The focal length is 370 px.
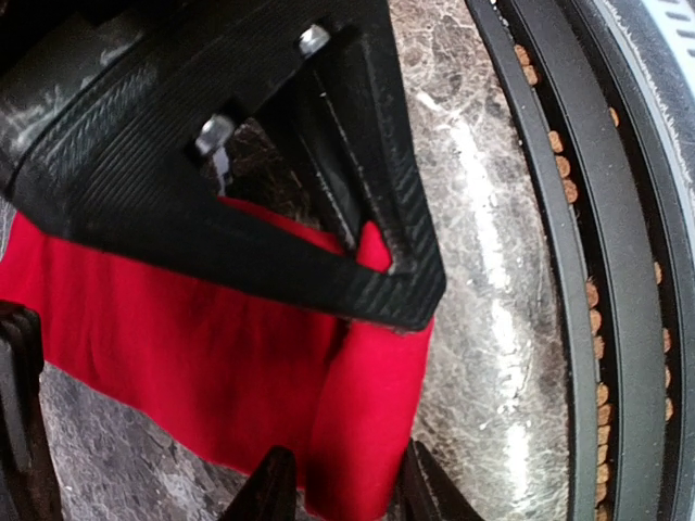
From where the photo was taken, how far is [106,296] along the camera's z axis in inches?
4.58

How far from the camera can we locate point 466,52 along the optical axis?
0.361ft

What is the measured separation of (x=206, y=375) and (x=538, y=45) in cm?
15.8

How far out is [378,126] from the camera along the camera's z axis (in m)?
0.063

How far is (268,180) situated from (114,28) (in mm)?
86

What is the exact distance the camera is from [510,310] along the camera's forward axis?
0.099 m

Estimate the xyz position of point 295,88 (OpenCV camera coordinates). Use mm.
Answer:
(-8, -34, 68)

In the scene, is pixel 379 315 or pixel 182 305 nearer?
pixel 379 315

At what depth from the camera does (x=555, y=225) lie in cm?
10.0

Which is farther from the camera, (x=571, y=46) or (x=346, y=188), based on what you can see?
(x=571, y=46)

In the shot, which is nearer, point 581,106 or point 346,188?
point 346,188

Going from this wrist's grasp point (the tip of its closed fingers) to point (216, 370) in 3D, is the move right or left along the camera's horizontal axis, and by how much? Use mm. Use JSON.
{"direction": "left", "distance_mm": 39}

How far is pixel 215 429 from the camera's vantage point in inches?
3.99

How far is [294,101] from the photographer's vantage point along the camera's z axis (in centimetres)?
7.2

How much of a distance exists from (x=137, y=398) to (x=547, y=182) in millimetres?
152

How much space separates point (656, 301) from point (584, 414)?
44 millimetres

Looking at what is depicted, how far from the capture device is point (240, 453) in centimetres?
10.0

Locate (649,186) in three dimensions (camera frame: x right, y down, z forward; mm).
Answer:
(108, -26, 96)

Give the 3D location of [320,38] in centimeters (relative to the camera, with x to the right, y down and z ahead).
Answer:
(-0.3, -3.3, 4.9)

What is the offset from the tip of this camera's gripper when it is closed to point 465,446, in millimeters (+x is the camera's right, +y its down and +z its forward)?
(35, 3, 6)

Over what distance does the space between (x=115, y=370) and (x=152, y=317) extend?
2.8cm

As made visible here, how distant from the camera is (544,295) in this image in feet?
0.322

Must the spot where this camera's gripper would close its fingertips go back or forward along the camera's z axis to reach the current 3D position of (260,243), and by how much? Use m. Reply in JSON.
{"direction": "back", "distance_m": 0.041}

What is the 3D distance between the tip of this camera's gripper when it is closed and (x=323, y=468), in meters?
0.008

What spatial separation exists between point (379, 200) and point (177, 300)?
74 mm
